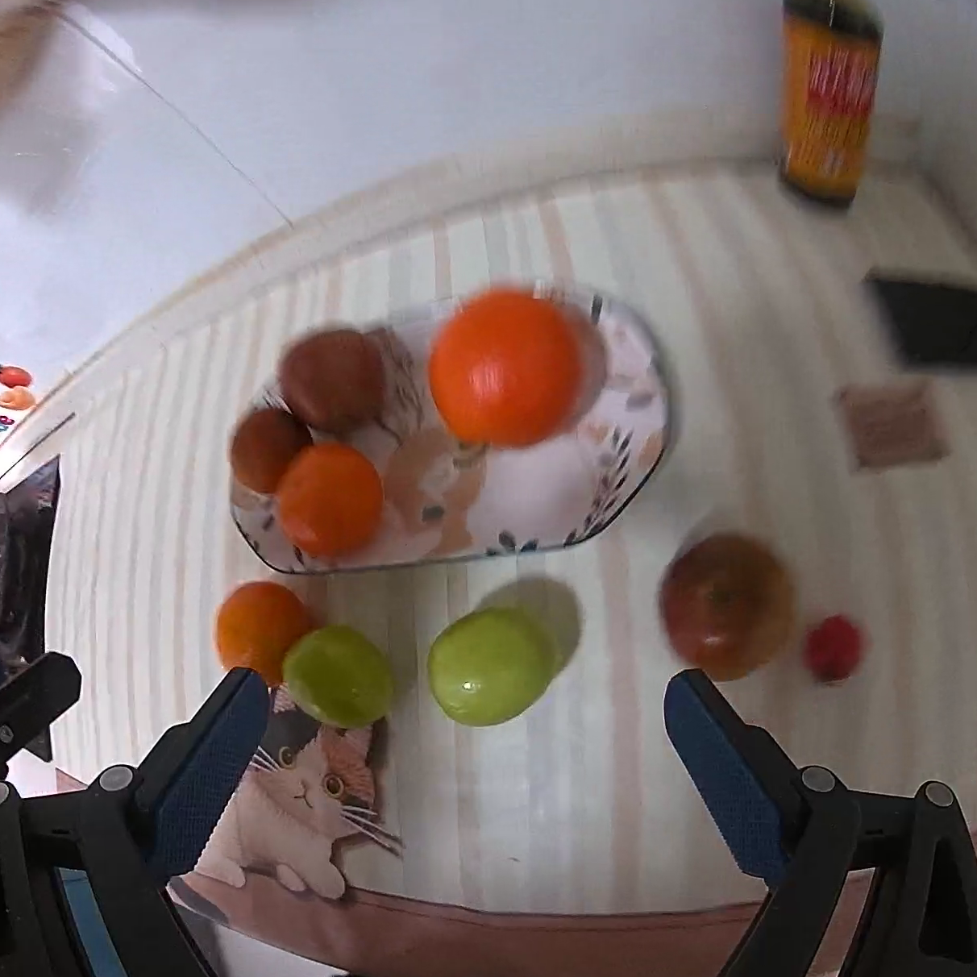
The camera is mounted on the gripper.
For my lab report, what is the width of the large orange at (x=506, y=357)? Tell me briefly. About 71 millimetres across.
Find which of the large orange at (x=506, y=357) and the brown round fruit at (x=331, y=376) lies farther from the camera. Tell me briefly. The more distant is the brown round fruit.
